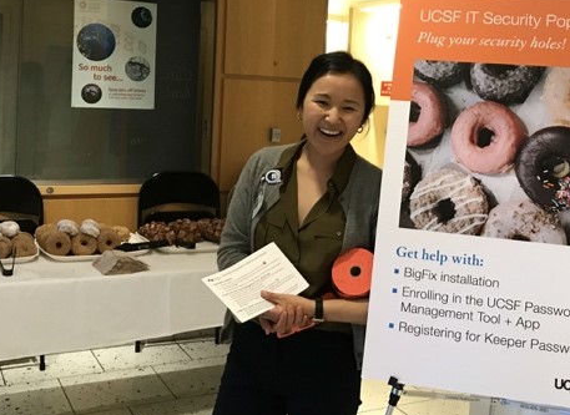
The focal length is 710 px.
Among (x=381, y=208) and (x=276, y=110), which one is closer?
(x=381, y=208)

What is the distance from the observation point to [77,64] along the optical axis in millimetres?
4020

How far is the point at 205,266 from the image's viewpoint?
3.08 meters

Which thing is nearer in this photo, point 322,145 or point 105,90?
point 322,145

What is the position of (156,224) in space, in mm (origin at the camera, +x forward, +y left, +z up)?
(3443, 620, -84)

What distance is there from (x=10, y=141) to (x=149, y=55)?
0.94 m

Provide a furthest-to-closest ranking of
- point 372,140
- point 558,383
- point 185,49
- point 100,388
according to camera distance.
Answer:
1. point 372,140
2. point 185,49
3. point 100,388
4. point 558,383

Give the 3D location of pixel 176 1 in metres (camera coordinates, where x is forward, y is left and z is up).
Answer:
(4.22, 0.64, 1.22)

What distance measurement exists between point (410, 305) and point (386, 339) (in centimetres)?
10

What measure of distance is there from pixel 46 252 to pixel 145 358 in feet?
4.10

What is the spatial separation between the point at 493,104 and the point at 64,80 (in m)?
2.94

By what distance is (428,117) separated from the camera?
1.72m

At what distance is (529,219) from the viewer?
1.66 metres

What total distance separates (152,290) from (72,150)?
152 cm

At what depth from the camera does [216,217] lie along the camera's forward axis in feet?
13.8

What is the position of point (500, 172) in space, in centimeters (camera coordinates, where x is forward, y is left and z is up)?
(168, -51, 8)

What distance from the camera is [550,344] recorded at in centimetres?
164

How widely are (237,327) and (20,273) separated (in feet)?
4.41

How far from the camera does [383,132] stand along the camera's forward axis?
6.55m

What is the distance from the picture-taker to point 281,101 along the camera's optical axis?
4.44 m

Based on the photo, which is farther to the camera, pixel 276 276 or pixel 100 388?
pixel 100 388

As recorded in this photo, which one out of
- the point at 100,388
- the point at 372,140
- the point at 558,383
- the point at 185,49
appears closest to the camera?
the point at 558,383

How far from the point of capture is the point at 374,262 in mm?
1689
